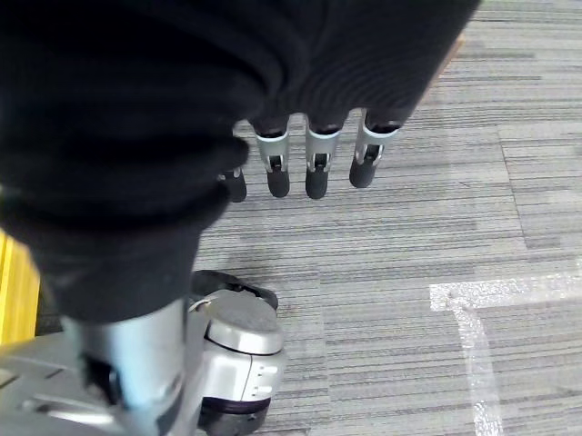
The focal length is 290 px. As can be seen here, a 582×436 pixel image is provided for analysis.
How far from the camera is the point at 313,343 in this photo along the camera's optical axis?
0.56 meters

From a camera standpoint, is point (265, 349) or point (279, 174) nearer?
point (279, 174)

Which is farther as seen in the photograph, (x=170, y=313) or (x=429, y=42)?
(x=170, y=313)

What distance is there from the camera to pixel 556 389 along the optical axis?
55.5cm

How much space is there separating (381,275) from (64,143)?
0.61m

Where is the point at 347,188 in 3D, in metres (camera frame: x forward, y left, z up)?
(0.637, -0.158, 0.097)

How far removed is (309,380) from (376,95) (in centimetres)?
56.8

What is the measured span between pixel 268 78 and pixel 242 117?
0.01m

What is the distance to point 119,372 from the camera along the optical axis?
0.09 metres

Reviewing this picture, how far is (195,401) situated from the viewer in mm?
219

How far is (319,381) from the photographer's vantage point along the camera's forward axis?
1.807 feet

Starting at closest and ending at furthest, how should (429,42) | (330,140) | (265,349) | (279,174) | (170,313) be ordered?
(429,42) → (170,313) → (330,140) → (279,174) → (265,349)

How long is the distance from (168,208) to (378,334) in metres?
0.59

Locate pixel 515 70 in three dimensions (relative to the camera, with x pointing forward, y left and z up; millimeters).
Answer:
(708, -593, 403)

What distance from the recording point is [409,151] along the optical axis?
66.0 centimetres

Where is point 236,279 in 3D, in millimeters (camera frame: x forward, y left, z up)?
(569, 79, -94)

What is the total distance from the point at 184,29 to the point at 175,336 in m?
0.09

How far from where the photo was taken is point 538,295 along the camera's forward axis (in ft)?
1.95

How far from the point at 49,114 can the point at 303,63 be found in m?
0.05

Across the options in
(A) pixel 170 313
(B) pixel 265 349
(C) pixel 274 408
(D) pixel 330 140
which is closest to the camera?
(A) pixel 170 313

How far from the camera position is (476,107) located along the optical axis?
27.00 inches

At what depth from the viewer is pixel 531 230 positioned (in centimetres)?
62.3

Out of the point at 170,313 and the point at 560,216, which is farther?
the point at 560,216
